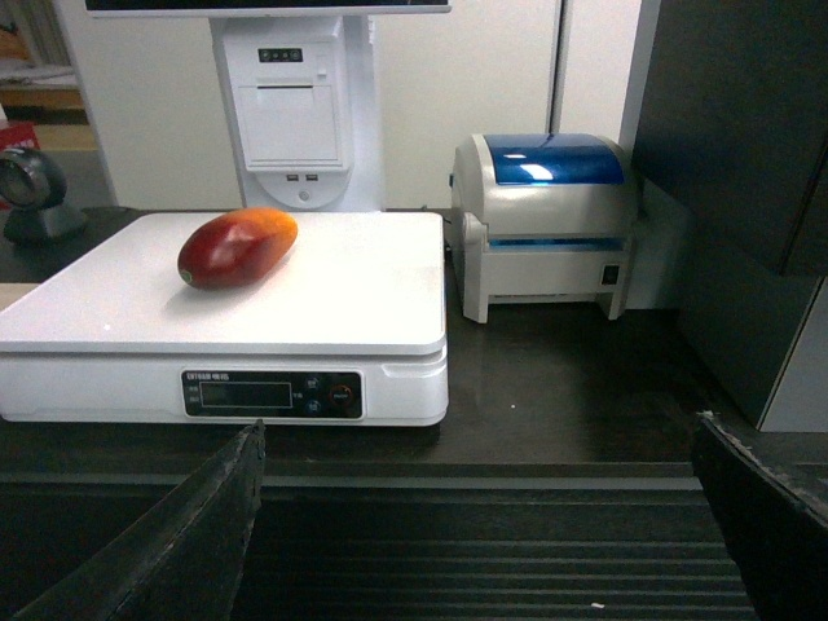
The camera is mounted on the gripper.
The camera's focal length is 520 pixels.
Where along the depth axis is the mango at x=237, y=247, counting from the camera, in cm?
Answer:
about 41.5cm
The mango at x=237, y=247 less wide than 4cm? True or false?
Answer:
false
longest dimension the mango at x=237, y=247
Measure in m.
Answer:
about 0.105m
